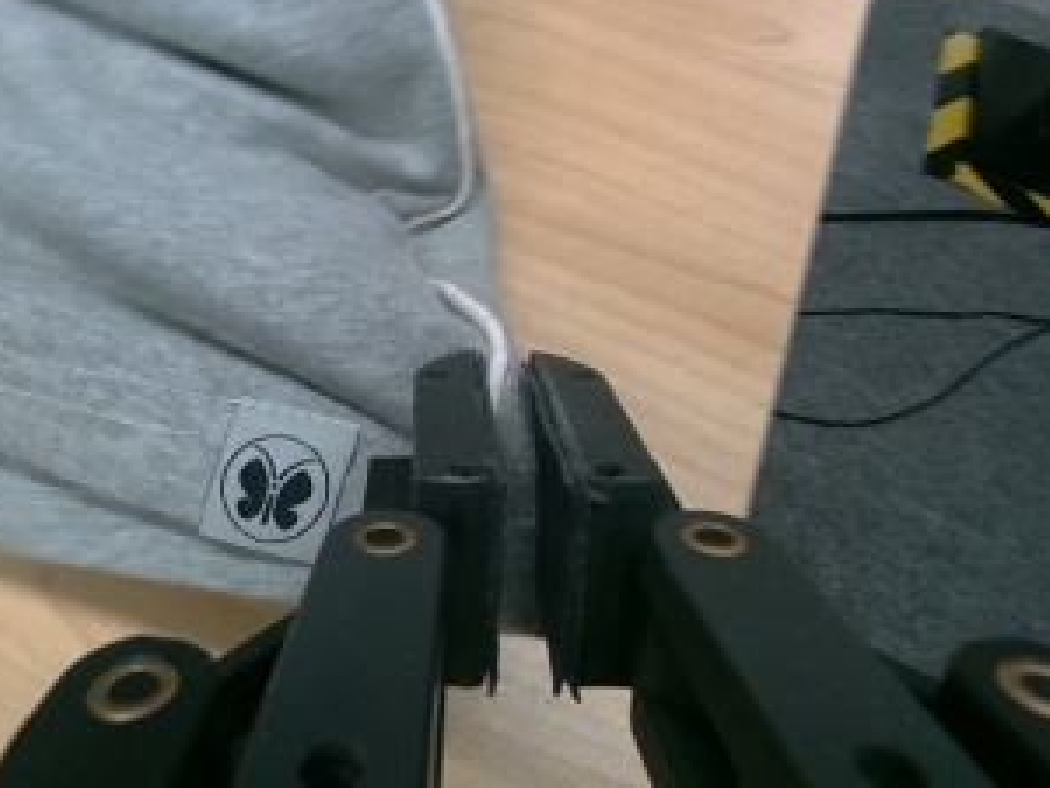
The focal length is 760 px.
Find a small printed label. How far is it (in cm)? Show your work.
Pixel: (292, 446)
Opposite edges: (259, 548), (299, 414)
Apparent size = √((299 − 259)² + (548 − 414)²) = 140 px
Physical size ≈ 2.4 cm
Distance = focal length × physical size / apparent size = 760 × 2.4 / 140 = 13.0 cm
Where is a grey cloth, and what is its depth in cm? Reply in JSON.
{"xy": [96, 197], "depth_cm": 15.9}
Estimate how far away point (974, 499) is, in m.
0.882
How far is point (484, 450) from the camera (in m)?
0.083
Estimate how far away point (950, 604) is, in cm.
83.3
